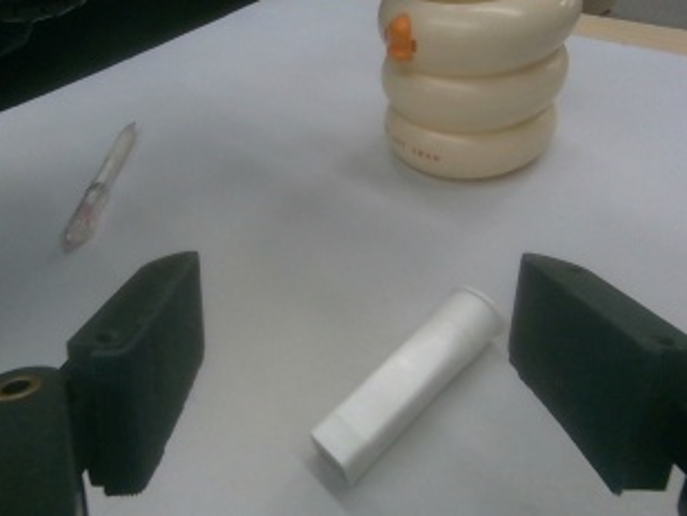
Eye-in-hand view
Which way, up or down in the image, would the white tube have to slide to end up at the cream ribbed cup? up
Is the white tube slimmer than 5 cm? yes
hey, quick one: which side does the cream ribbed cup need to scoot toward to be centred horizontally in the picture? left
